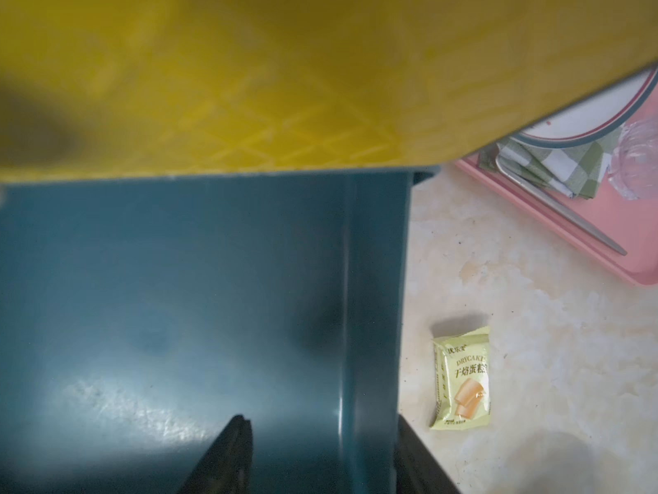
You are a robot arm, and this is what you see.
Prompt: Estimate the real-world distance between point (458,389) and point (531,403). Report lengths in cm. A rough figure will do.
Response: ~9 centimeters

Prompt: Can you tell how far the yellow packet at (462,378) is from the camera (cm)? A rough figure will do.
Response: Somewhere near 23 centimeters.

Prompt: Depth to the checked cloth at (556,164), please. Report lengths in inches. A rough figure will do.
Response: Depth: 9 inches.

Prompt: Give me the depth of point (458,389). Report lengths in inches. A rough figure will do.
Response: 9 inches.

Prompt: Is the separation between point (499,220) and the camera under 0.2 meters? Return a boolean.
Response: False

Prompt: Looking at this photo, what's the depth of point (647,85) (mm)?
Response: The depth is 235 millimeters.

